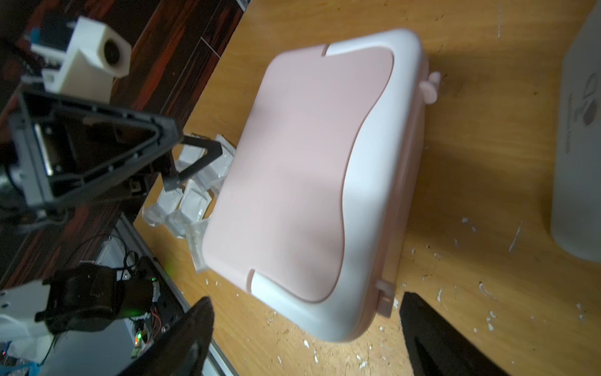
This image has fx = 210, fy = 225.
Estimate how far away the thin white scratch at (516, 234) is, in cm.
19.7
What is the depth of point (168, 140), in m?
0.15
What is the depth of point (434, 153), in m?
0.26
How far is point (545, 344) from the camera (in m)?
0.18
